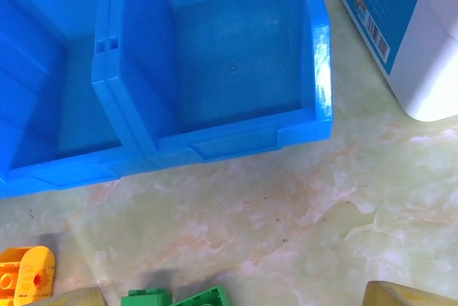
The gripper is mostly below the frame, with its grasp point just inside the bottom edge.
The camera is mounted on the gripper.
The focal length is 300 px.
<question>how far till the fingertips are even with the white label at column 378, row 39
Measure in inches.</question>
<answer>8.4 inches.</answer>
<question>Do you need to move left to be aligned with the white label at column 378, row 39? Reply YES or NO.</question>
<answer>NO.</answer>
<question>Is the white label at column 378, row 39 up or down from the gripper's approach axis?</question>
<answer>Up.</answer>
